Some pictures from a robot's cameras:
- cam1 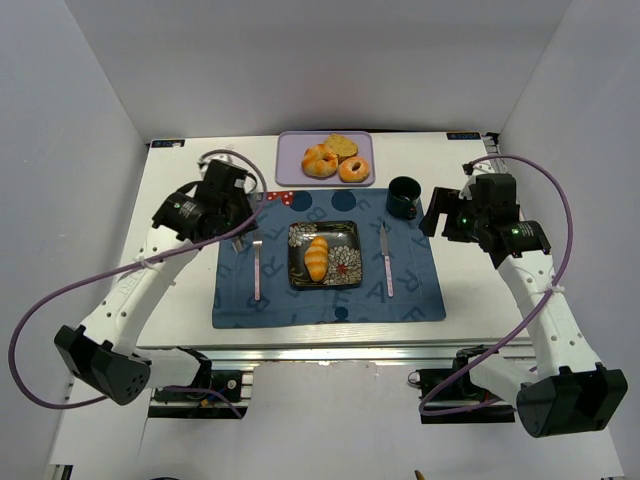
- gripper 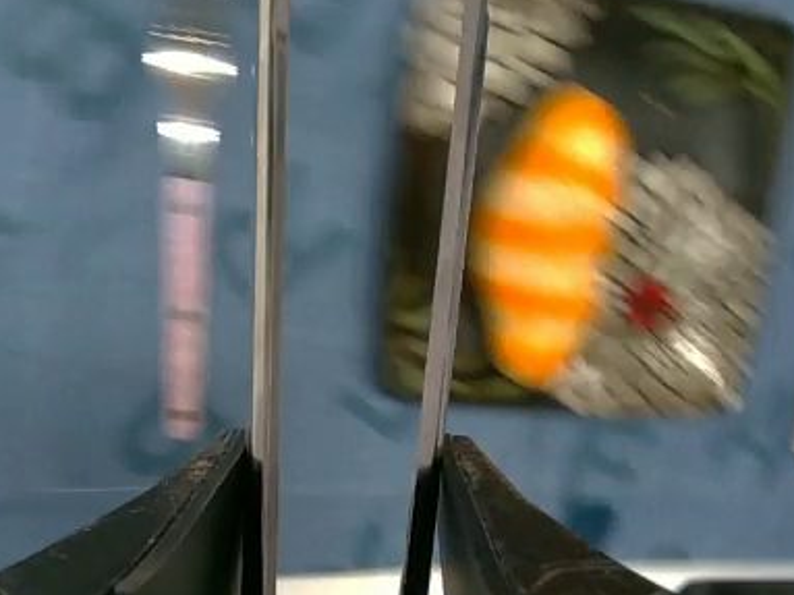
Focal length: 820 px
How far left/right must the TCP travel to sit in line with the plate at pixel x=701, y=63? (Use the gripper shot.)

right 6.1 inches

